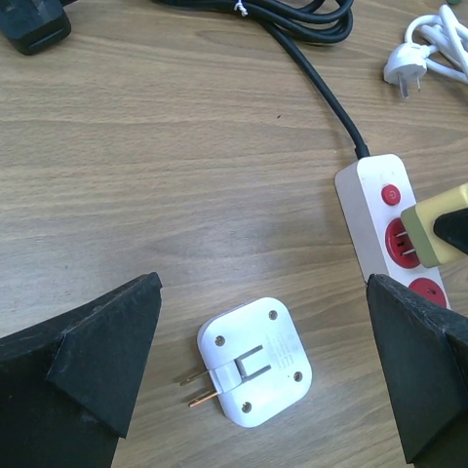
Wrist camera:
If the black plug and the white adapter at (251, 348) were packed in a box in reverse order from how the photo shows them, which side would the white adapter be on, left or right? Answer: left
With y measured upward from the image's bottom edge, is the y of the white adapter greater than the y of the black plug? Answer: no
If a hook dragged the black plug horizontally until it lined up with the picture's centre, would it move right or left? Answer: right
If you crop this photo a little at a time from the bottom edge, which of the black plug or the white adapter gets cut off first? Answer: the white adapter
